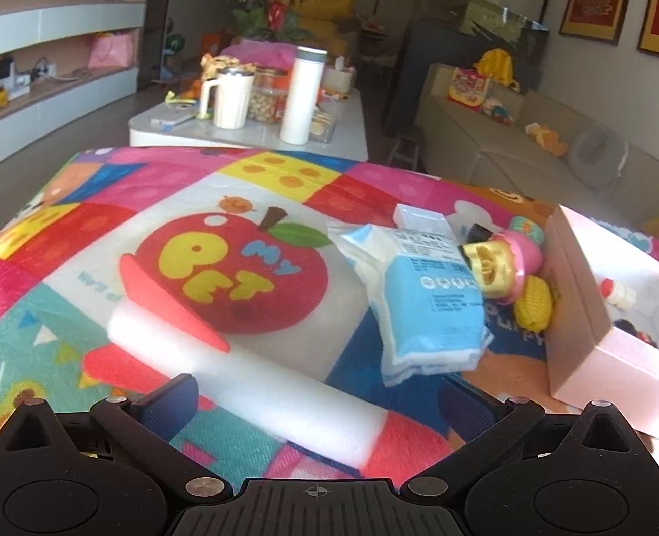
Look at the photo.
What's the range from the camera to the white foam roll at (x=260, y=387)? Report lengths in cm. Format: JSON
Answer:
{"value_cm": 15.6}
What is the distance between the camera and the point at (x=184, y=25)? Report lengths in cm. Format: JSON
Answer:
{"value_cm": 284.7}
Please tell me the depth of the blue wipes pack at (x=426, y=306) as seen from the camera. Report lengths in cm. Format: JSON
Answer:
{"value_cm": 19.4}
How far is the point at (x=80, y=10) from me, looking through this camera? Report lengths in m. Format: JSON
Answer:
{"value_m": 1.443}
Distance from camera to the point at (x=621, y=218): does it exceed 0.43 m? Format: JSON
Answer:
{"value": true}
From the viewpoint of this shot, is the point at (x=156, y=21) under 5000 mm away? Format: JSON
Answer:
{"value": true}
